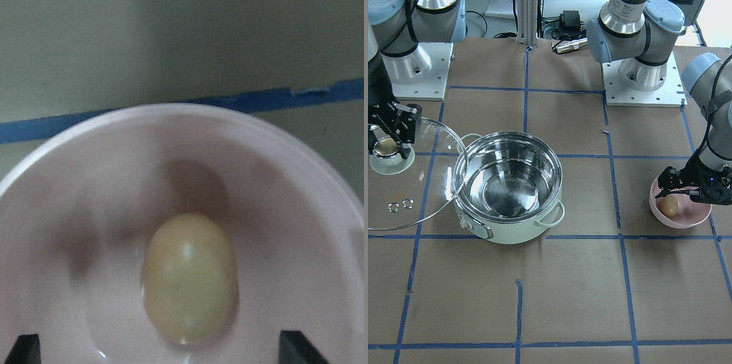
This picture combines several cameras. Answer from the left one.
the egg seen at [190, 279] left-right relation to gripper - right
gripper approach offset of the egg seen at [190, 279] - 10 mm
